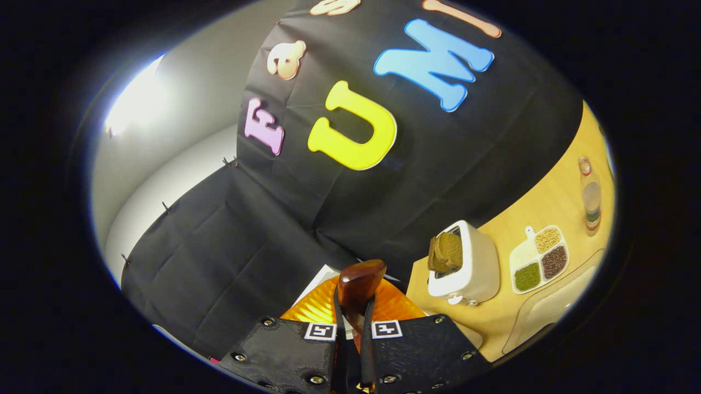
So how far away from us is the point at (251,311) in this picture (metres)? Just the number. 0.689
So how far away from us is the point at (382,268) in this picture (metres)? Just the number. 0.094
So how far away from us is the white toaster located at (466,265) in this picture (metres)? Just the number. 0.291
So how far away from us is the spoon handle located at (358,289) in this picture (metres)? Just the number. 0.089
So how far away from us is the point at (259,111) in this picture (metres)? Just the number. 0.674
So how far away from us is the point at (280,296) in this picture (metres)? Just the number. 0.808
